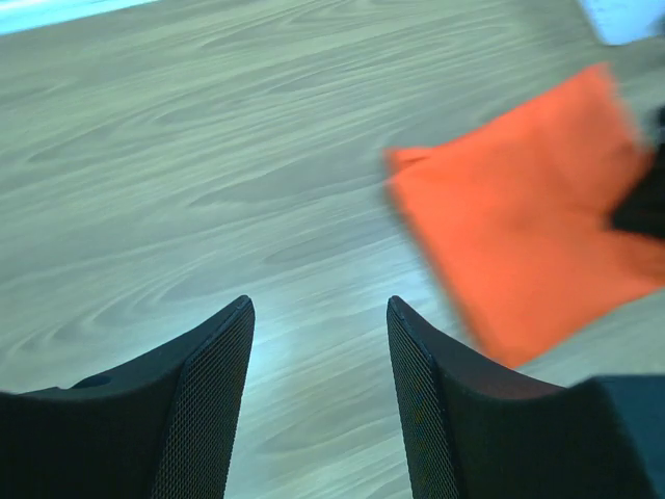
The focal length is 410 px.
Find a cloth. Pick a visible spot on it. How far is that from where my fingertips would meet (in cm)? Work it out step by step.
Where the fingertips would meet: at (317, 305), depth ≈ 14.9 cm
Cloth: at (506, 205), depth ≈ 37.5 cm
Forward = object depth - fingertip depth = 37.5 - 14.9 = 22.6 cm
Right of the fingertips ≈ 16.5 cm
Down from the fingertips ≈ -6.4 cm
Distance = √(forward² + right² + down²) = √(22.6² + 16.5² + (-6.4)²) = 28.7 cm
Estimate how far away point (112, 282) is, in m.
0.35
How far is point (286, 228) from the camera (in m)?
0.37
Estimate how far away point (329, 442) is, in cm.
33.4
